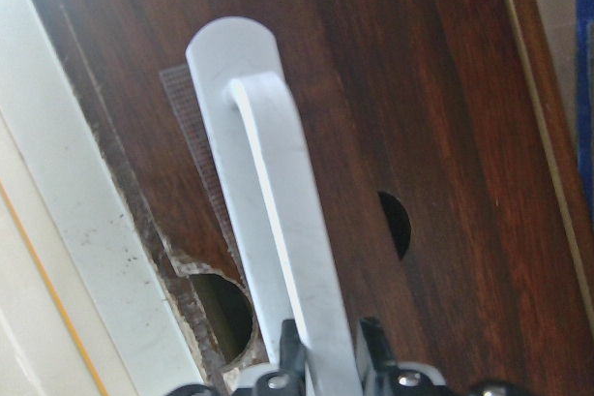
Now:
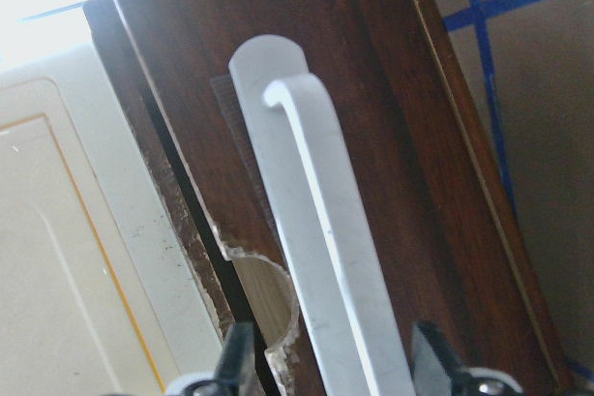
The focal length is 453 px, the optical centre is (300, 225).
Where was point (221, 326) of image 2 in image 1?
[204, 365]
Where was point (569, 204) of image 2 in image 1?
out of view
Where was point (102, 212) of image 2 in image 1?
[34, 210]
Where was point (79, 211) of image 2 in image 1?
[1, 209]
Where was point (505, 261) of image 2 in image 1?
[572, 272]
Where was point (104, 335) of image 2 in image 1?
[47, 376]
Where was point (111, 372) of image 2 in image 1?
out of view
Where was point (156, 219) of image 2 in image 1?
[113, 220]
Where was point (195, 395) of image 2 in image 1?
on the gripper
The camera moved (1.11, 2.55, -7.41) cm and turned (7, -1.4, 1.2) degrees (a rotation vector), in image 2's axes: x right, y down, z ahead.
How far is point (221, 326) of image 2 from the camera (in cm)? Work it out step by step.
Same point in image 1: (204, 365)
Lens distortion: small
Corrected for the turn = (204, 365) rotated by (-7, 1.4, -1.2) degrees = (215, 429)
Parallax in y = 429 − 326 = 103 px
Pixels from centre = 429 − 225 = 204 px
Depth = (focal length × move down − pixels from centre × move ahead) ÷ parallax = (453 × 2.55 − 204 × (-7.41)) ÷ 103 = (1155.15 − (-1511.64)) ÷ 103 = 2666.79 ÷ 103 = 25.9 cm
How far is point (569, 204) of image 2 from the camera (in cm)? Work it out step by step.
Same point in image 1: out of view, so can't triangulate
Estimated depth ≈ 25.6 cm
